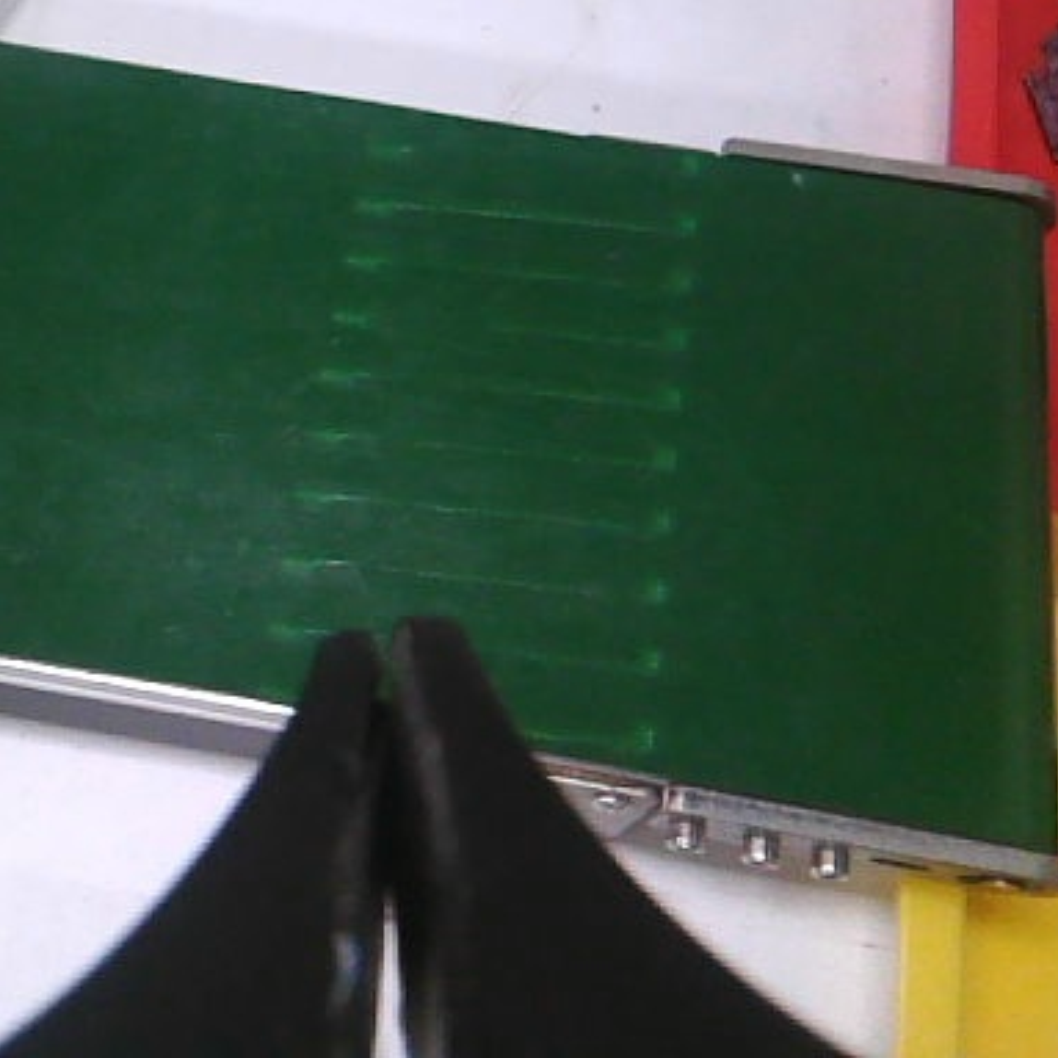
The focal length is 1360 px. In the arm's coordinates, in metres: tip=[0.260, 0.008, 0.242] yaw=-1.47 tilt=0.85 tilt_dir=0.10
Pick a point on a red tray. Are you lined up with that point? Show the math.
Red tray: pixel (1015, 120)
Where the gripper would land if it went straight down: (420, 937)
Error right in the picture ≈ 0.183 m
Error up in the picture ≈ 0.229 m
Picture right, in the arm's axes = (cos(yaw), sin(yaw)) = (cos(-1.47), sin(-1.47)) = (0.101, -0.995)
Picture up, in the arm's axes = (-sin(yaw), cos(yaw)) = (0.995, 0.101)
Move = error right × picture right + error up × picture up = 0.183 × (0.101, -0.995) + 0.229 × (0.995, 0.101) = (0.246, -0.159) m
Goal = tip + move = (0.260, 0.008) + (0.246, -0.159) = (0.506, -0.151) m
Distance to move = √(0.246² + (-0.159)²) = 0.293 m
Lined up (within 0.02 m)? 0.293 ≥ 0.02, so no
